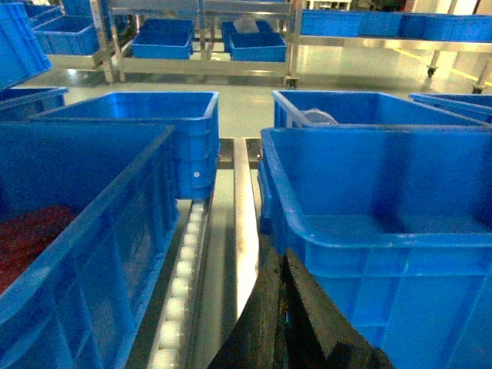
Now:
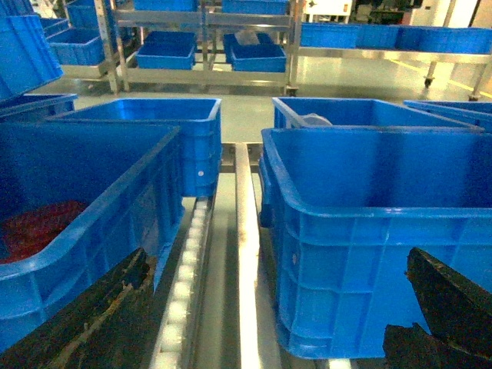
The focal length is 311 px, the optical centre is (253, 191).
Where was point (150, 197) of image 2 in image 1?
[139, 209]
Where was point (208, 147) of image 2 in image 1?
[204, 147]
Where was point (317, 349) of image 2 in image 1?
out of view
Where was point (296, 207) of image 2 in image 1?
[301, 235]
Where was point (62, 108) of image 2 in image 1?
[51, 103]
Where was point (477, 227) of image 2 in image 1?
out of view
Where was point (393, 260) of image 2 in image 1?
[411, 292]
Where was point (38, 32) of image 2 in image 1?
[23, 21]
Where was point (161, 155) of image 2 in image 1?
[152, 161]
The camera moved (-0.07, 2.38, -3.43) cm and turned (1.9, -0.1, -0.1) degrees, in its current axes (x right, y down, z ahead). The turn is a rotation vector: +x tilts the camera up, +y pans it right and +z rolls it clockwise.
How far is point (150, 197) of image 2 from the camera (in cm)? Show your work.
Match in image 1: (139, 209)
Lens distortion: small
Without the rotation = (139, 209) rotated by (-1.9, 0.1, 0.1) degrees = (139, 219)
Shift in y = 219 - 197 = 22 px
Pixels from centre = 219 - 191 = 28 px
Depth = (focal length * move down - pixels from centre * move ahead) / shift = (311 * 2.38 - 28 * (-3.43)) / 22 = (740.18 - (-96.04)) / 22 = 836.22 / 22 = 38.0 cm
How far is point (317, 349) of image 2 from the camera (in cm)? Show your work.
Match in image 1: out of view, so can't triangulate
Depth ≈ 29.6 cm
